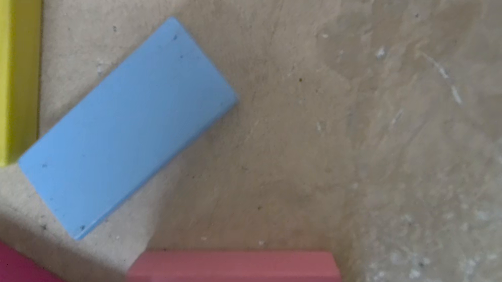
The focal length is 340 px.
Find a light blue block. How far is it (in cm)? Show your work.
Pixel: (163, 96)
Edges: (43, 200), (206, 57)
Apparent size = sqrt((206 - 43)**2 + (200 - 57)**2) = 217 px
Physical size ~ 6.1 cm
Distance = focal length * physical size / apparent size = 340 * 6.1 / 217 = 9.6 cm
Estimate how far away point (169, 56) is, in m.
0.095
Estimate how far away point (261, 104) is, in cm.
10.8
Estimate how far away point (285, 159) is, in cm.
10.8
